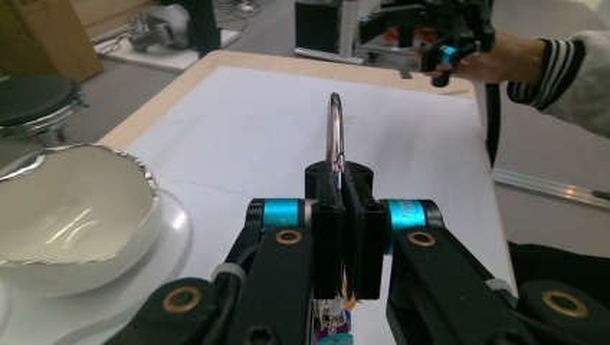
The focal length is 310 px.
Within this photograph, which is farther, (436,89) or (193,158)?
(436,89)

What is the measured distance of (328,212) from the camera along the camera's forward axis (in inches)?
3.22

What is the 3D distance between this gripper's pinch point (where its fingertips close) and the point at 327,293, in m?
0.04

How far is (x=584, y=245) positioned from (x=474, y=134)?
94.7 cm

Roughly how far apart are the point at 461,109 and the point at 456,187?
20.0 centimetres

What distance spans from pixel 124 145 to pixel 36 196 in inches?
8.68

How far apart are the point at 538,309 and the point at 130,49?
8.927ft

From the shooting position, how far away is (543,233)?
1.09 m

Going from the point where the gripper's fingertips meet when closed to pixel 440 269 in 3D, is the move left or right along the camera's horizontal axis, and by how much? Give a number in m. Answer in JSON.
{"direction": "right", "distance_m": 0.017}

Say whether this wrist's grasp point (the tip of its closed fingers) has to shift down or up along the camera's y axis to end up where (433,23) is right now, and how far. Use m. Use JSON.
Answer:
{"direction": "up", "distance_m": 0.175}

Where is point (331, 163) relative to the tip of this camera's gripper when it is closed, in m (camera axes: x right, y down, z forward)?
(0.001, -0.011, 0.008)

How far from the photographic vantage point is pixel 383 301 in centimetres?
29.2

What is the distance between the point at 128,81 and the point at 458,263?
2.33m

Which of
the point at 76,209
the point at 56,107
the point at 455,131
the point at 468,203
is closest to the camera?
the point at 76,209

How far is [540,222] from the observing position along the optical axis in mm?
1128

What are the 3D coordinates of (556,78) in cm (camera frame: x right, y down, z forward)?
(30.1, -11.3, 37.1)

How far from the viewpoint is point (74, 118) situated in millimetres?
1683

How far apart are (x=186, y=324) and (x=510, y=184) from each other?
1489 mm

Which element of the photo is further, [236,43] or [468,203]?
[236,43]

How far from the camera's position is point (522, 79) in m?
0.39

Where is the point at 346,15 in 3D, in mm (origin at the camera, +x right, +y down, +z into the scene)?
(258, -996, 1964)

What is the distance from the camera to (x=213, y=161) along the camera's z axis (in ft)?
1.42

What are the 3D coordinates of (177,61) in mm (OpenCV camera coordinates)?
(-869, -761, 2119)

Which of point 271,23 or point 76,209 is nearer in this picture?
point 76,209

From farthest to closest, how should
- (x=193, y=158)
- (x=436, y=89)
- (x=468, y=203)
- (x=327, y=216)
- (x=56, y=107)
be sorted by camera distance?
(x=56, y=107), (x=436, y=89), (x=193, y=158), (x=468, y=203), (x=327, y=216)

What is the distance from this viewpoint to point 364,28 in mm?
365

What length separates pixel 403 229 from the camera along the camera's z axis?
76mm
